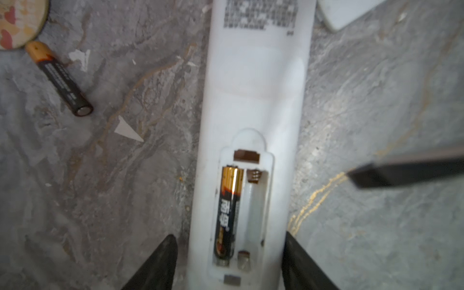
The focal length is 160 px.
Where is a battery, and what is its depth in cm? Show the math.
Location: (232, 173)
Endpoints: (222, 265), (233, 166)
Span in pixels = sqrt((233 - 222)**2 + (265 - 166)**2) = 100 px
Physical span ~ 4.5 cm
Depth = focal length * physical span / span in pixels = 160 * 4.5 / 100 = 7.2 cm
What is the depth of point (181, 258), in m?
0.10
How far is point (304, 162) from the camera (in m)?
0.09
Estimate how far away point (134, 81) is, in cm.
9.6
